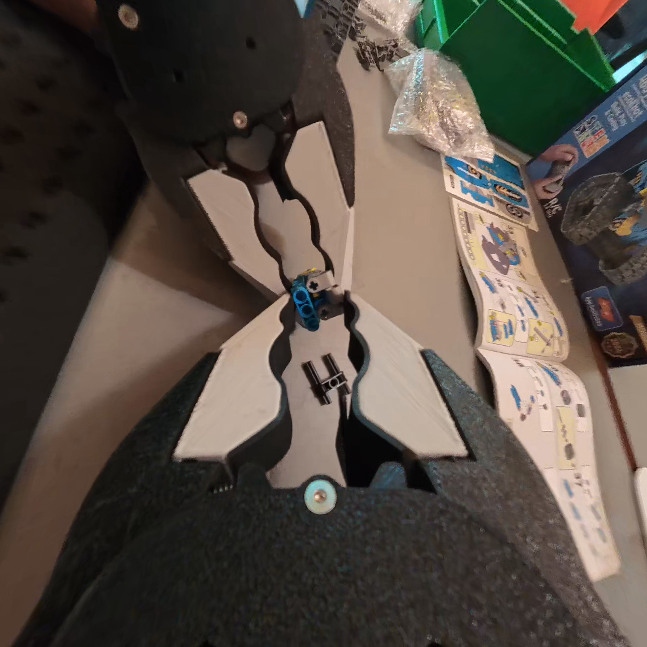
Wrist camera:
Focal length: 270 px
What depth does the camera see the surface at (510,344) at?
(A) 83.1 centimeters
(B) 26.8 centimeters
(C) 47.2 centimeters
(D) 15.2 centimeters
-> B
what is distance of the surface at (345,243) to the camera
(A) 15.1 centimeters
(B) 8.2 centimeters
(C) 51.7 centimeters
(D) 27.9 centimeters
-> A
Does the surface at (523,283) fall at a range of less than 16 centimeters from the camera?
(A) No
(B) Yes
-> A
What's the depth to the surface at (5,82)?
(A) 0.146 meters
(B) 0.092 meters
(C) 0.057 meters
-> A
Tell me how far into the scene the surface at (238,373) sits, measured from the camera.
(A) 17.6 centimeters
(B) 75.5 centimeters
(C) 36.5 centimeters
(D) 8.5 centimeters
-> D
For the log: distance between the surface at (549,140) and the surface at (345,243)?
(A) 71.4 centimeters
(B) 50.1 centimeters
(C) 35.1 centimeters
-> B
